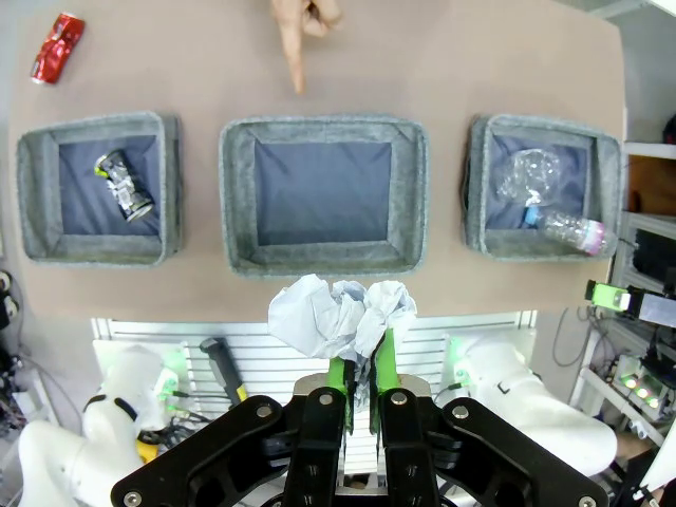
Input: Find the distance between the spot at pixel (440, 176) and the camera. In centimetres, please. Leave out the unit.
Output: 60.9
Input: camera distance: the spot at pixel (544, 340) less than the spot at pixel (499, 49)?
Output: No.
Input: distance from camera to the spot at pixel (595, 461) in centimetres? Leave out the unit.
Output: 45.9
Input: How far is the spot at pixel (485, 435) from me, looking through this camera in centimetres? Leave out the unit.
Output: 9.5
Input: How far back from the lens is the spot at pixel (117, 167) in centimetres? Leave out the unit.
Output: 50.9
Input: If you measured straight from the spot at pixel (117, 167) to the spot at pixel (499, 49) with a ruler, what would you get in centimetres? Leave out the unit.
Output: 64.7
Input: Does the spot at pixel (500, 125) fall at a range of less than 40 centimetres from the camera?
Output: No.
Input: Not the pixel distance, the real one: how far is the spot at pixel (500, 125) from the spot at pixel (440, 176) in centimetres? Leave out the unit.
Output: 13.5
